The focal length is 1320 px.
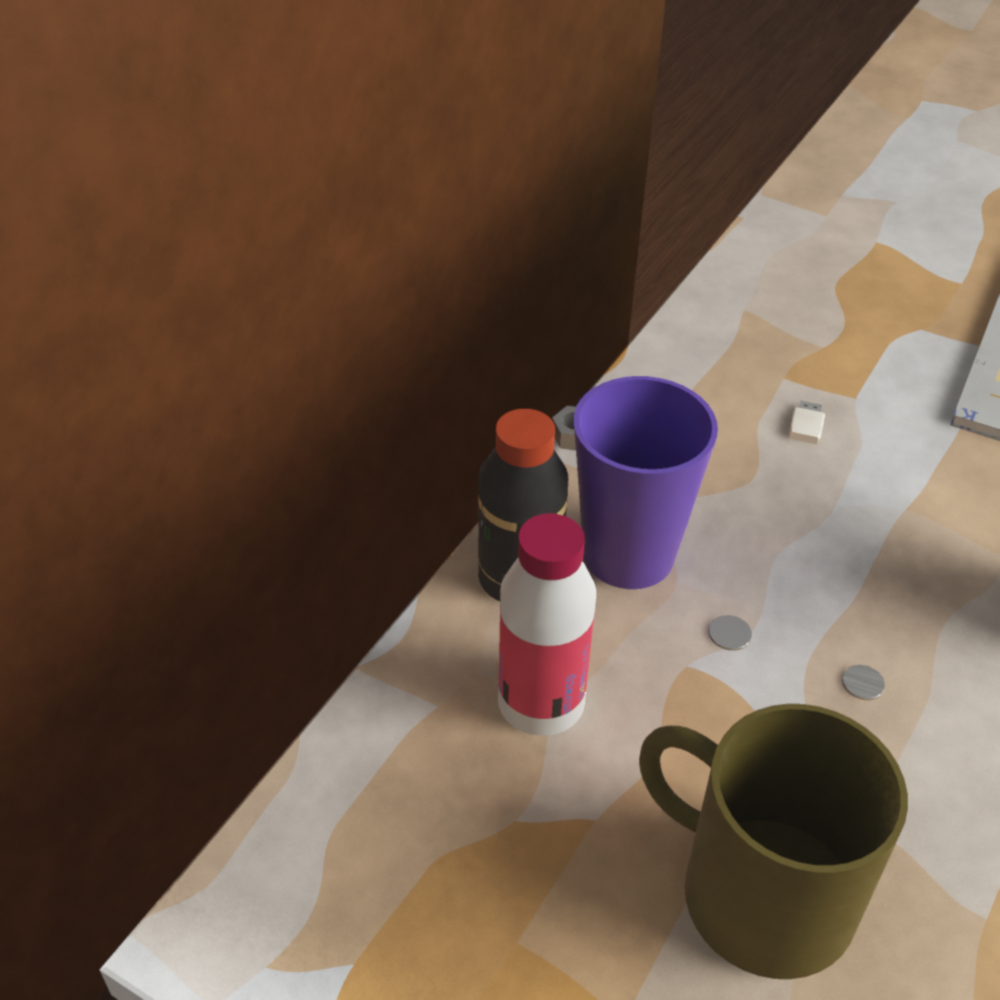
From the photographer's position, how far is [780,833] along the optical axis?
63.6cm

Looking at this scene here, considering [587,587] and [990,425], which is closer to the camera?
[587,587]

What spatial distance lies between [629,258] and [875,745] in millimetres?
1250

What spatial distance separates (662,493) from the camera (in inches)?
26.73

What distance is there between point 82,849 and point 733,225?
74.1cm

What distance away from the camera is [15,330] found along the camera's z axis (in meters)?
0.815

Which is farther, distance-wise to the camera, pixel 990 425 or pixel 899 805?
pixel 990 425

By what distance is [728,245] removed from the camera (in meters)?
0.981

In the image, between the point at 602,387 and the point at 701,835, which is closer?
the point at 701,835

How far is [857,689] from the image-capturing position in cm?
69.9

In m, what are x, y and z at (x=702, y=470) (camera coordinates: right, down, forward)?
(0.105, -0.015, 0.686)

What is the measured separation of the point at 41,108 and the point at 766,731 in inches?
21.15

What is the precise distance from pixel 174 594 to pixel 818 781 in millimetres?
639

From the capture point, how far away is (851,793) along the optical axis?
59.4cm

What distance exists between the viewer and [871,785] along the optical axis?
577 mm

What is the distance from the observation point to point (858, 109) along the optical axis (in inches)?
44.19

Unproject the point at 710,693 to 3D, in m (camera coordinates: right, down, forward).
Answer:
(0.111, 0.102, 0.698)
